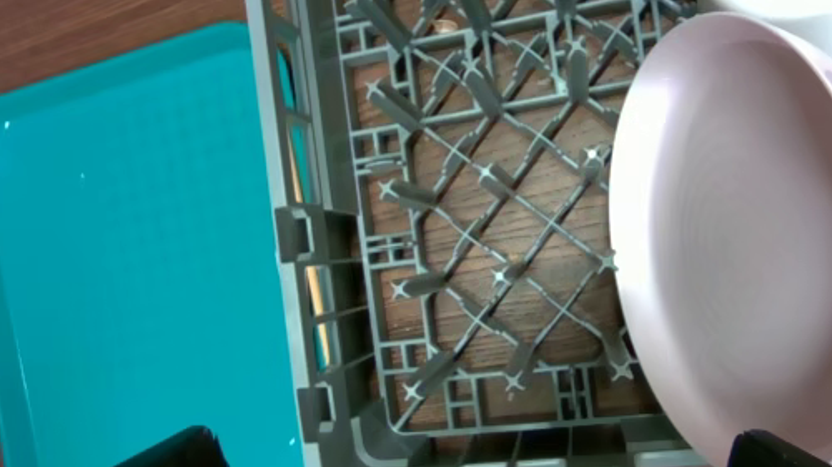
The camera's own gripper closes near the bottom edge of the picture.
**In image terms, is the pale pink bowl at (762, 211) left of the end effector? Reply YES or NO.**
NO

**What's the approach distance from the fingertips to the pale pink bowl?**
0.133 m

